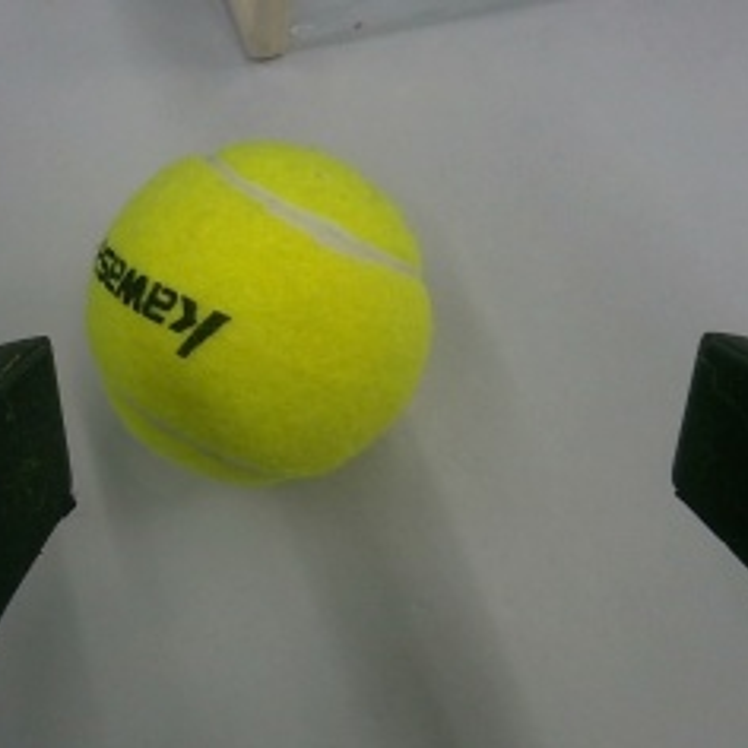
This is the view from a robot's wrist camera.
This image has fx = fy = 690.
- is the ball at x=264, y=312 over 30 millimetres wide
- yes
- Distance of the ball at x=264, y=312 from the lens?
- around 110 millimetres
